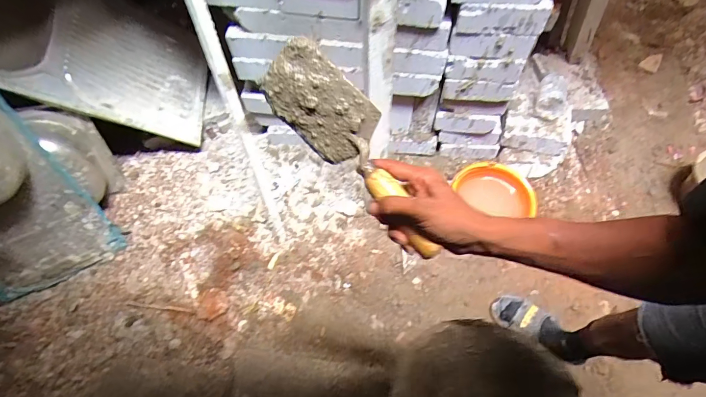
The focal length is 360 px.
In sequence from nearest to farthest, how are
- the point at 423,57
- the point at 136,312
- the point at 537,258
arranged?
the point at 537,258, the point at 423,57, the point at 136,312

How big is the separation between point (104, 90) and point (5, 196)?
0.406 m

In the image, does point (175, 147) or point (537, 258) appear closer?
point (537, 258)

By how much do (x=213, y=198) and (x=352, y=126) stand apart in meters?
1.034

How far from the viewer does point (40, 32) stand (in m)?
1.260

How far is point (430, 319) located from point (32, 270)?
1282 mm

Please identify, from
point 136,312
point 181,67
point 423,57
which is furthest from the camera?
point 181,67

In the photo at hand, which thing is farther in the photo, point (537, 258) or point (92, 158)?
point (92, 158)

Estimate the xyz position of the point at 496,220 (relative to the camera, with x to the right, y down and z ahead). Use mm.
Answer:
(148, 22, 374)

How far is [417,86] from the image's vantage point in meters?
1.065

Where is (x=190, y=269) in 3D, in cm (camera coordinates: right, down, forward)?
(-54.6, 24.1, 122.6)

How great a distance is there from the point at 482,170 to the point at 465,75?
30.8cm

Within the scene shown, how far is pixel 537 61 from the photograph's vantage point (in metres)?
1.503

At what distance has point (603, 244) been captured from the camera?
1.198 feet

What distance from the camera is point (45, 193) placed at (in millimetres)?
1074

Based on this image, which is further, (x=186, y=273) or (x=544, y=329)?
(x=186, y=273)

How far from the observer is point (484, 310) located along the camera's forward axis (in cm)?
115.0

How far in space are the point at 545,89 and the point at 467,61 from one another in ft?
1.288

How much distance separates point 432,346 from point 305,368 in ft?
1.900

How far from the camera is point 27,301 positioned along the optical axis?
1.197 metres

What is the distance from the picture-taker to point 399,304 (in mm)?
1179

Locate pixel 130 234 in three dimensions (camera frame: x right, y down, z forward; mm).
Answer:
(-785, 127, 1284)

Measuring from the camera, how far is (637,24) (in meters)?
1.757
